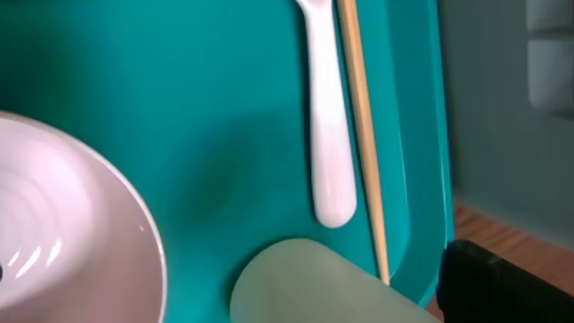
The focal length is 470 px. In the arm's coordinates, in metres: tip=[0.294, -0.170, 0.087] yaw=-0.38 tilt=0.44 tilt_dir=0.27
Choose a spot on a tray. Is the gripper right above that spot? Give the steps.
Tray: at (150, 60)
Going straight down, the gripper lands at: (132, 133)
Error right in the image ~ 0.008 m
Error up in the image ~ 0.028 m
Image right, in the arm's axes = (cos(yaw), sin(yaw)) = (cos(-0.38), sin(-0.38)) = (0.929, -0.371)
Image up, in the arm's axes = (-sin(yaw), cos(yaw)) = (0.371, 0.929)
Move = error right * image right + error up * image up = 0.008 * (0.929, -0.371) + 0.028 * (0.371, 0.929) = (0.018, 0.023) m
Target = tip + move = (0.294, -0.170) + (0.018, 0.023) = (0.312, -0.147) m
Length of the move = sqrt(0.018**2 + 0.023**2) = 0.029 m
Lined up (within 0.02 m)? 0.029 >= 0.02, so no
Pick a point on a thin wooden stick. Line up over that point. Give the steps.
Thin wooden stick: at (379, 232)
Going straight down, the gripper lands at: (132, 133)
Error right in the image ~ 0.122 m
Error up in the image ~ -0.062 m
Image right, in the arm's axes = (cos(yaw), sin(yaw)) = (cos(-0.38), sin(-0.38)) = (0.929, -0.371)
Image up, in the arm's axes = (-sin(yaw), cos(yaw)) = (0.371, 0.929)
Move = error right * image right + error up * image up = 0.122 * (0.929, -0.371) + (-0.062) * (0.371, 0.929) = (0.090, -0.103) m
Target = tip + move = (0.294, -0.170) + (0.090, -0.103) = (0.384, -0.273) m
Length of the move = sqrt(0.090**2 + (-0.103)**2) = 0.137 m
Lined up to begin with (within 0.02 m)? 0.137 >= 0.02, so no
